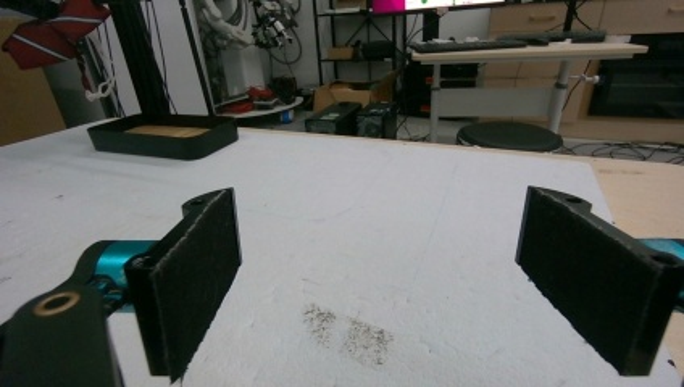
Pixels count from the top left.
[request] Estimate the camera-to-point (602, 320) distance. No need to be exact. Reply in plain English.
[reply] Approximately 7cm.
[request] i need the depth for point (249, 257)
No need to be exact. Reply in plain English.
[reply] Looks like 25cm.
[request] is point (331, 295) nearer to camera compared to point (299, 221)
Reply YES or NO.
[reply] YES
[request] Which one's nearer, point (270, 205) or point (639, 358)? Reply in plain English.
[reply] Point (639, 358) is nearer.
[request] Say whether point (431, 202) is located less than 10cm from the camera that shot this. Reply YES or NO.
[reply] NO
